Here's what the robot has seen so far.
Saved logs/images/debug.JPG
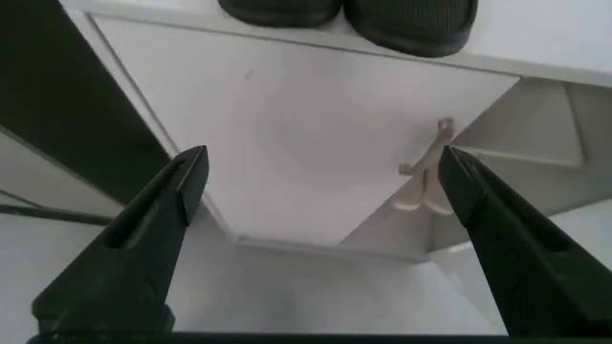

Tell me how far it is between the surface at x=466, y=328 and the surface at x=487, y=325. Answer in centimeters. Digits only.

5.0

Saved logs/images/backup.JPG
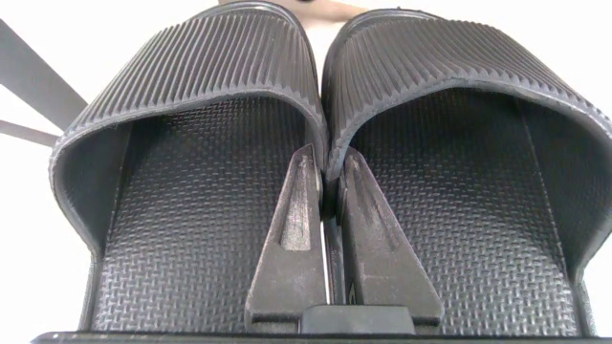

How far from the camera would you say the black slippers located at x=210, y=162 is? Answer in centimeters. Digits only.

13.2

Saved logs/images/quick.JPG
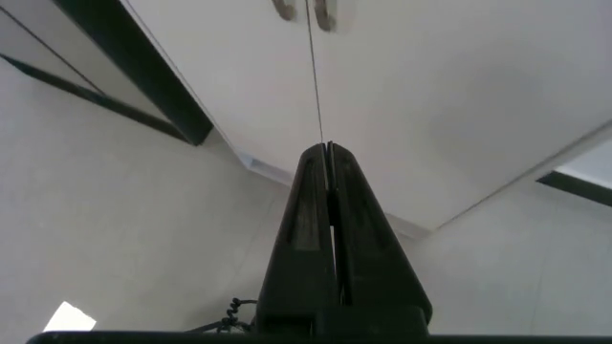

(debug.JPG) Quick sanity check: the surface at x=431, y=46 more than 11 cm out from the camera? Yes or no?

Yes.

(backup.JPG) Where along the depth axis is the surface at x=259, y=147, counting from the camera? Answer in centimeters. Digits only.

13.3

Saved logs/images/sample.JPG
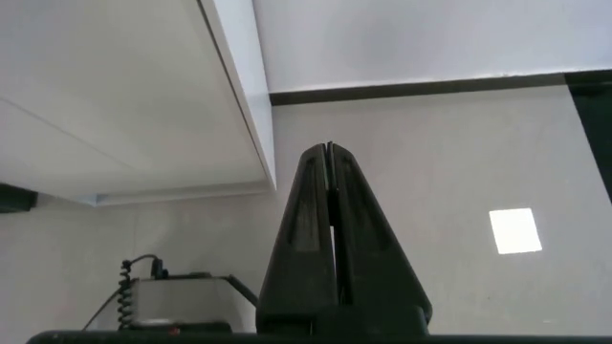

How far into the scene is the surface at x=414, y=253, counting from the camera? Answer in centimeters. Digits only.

79.1

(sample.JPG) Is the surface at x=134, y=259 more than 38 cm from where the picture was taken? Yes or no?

Yes.

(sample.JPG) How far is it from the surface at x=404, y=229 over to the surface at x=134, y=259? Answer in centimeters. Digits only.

68.2

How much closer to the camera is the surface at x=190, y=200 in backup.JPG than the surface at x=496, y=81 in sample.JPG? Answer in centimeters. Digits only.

71.9

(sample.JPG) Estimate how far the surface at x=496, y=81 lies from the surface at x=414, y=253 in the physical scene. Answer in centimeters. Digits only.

52.1

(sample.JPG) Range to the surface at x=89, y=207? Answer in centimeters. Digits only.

78.1

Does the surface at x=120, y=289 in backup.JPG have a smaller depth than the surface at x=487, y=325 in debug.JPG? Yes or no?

Yes.

